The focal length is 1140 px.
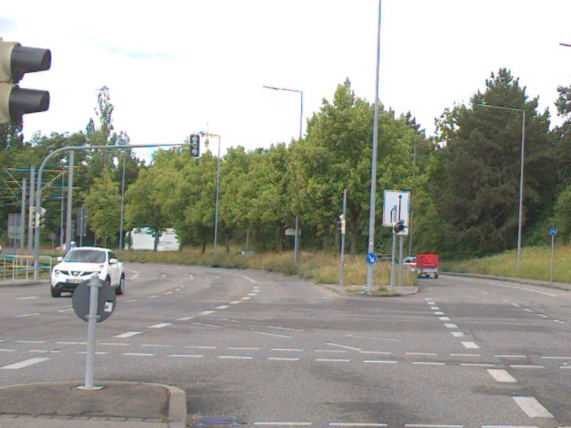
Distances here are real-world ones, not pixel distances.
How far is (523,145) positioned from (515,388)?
67.5m

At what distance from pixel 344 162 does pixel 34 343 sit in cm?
4411

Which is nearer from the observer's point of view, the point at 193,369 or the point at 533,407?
the point at 533,407

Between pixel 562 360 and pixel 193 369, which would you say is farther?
pixel 562 360

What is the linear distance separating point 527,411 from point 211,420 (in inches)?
120

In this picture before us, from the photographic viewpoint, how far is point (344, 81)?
209ft

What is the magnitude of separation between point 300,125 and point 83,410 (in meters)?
63.1

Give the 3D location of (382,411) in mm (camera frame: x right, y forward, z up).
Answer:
(932, 10856, -1810)

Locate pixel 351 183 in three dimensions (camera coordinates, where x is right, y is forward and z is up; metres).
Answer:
(3.56, 60.82, 1.57)

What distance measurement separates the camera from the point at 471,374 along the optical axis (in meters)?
14.4

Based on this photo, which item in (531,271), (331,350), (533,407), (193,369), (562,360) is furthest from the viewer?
(531,271)

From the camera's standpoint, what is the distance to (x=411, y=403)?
11.3 m

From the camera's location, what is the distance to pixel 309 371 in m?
14.4

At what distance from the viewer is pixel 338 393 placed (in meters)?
12.2

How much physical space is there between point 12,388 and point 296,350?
693 cm

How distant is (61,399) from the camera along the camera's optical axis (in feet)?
35.7

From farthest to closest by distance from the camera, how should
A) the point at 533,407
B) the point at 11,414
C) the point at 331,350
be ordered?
the point at 331,350, the point at 533,407, the point at 11,414

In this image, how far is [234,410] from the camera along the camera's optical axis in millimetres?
10998

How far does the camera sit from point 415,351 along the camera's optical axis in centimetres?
1787

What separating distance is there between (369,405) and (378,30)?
1290 inches

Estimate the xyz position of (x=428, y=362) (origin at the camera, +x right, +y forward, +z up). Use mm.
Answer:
(2030, 16039, -2014)

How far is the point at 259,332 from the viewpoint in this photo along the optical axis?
72.4 feet

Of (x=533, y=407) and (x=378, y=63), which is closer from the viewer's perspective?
(x=533, y=407)
